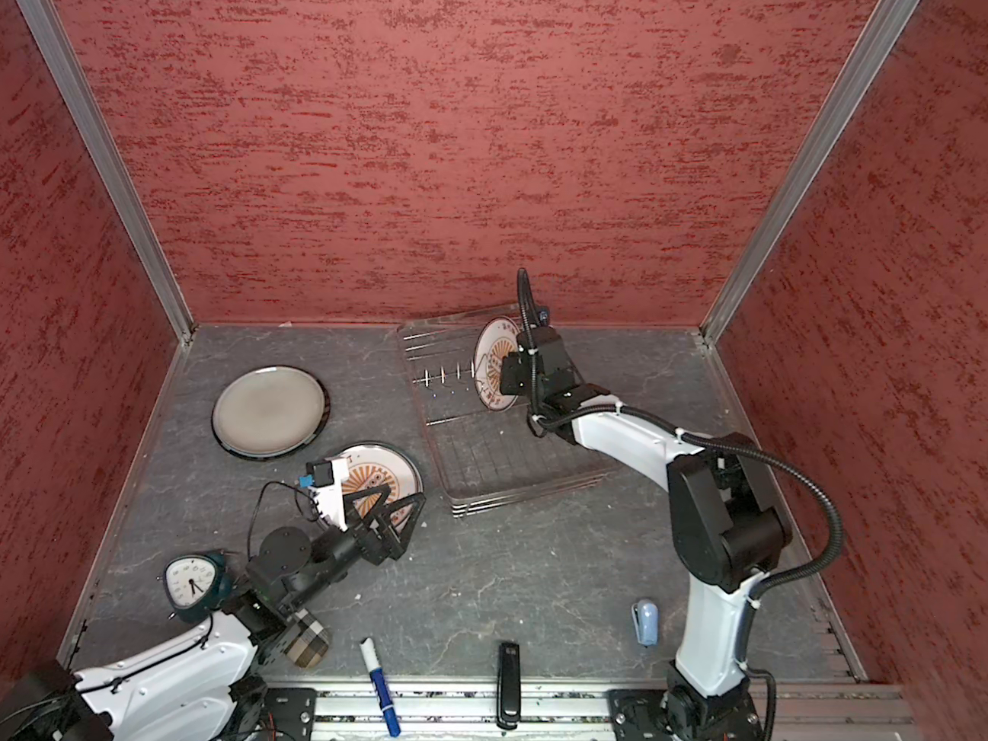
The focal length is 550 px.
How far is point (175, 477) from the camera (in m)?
0.996
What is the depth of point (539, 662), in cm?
80.3
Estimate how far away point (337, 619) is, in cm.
84.1
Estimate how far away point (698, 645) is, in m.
0.625
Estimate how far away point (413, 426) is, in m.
1.072
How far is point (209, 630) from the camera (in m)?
0.581
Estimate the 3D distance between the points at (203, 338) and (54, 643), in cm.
62.9
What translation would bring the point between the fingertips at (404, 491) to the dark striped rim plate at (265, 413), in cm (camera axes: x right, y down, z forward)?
-27.6, -9.3, 28.3
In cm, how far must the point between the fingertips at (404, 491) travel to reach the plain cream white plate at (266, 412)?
40.6
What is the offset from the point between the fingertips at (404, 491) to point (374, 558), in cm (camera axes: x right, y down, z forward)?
-3.4, 6.8, -8.1
